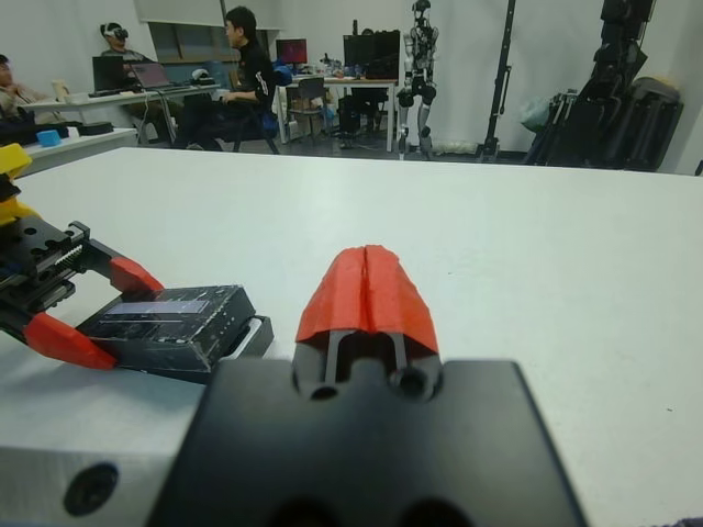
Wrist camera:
How far is the lid @ x=165, y=320 from me, looking through this camera?
Answer: 20 cm
How far is the point at x=486, y=58 from me, looking through this camera?
Answer: 286 cm
How far is the point at x=520, y=60 from me, looking through this camera?
Answer: 280 cm
